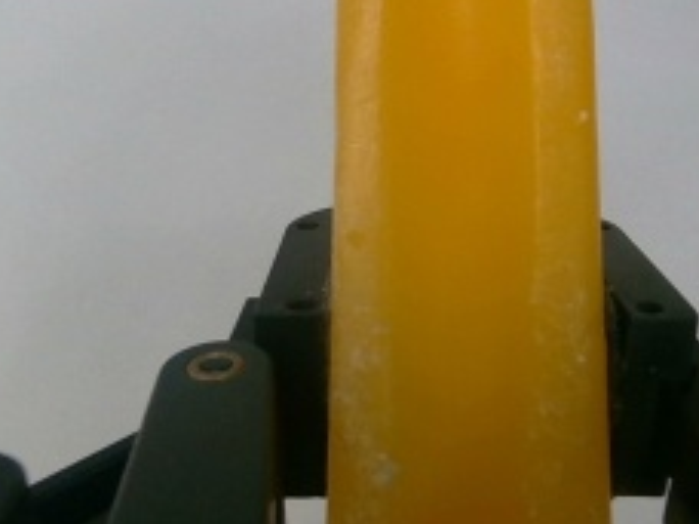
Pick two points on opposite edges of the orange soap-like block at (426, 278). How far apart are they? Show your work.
True size ≈ 3.2 cm
Endpoints: (332, 278), (599, 278)
Size in pixels = 599 − 332 = 267 px
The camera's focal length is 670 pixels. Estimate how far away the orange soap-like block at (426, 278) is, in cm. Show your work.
Distance = focal length × true size ÷ size in pixels = 670 × 3.2 ÷ 267 = 8.0 cm
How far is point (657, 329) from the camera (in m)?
0.079
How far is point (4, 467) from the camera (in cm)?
6.1
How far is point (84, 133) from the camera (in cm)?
21.0
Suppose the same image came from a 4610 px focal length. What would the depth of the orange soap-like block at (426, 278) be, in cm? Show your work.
Distance = focal length × true size ÷ size in pixels = 4610 × 3.2 ÷ 267 = 55.3 cm
